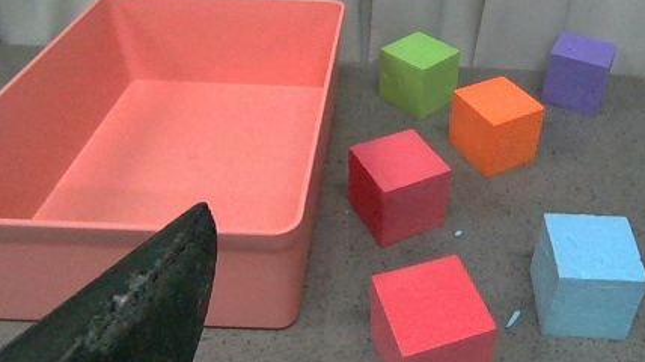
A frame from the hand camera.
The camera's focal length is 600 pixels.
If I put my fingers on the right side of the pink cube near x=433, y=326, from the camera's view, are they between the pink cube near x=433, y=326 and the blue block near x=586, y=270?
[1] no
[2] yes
[2]

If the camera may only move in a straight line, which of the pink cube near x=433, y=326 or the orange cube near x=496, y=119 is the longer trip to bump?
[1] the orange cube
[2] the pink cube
[1]

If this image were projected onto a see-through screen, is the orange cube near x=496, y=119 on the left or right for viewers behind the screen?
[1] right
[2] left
[2]

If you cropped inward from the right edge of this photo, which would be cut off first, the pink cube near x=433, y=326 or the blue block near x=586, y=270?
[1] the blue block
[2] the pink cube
[1]

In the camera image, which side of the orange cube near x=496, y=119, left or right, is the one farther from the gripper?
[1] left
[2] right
[2]

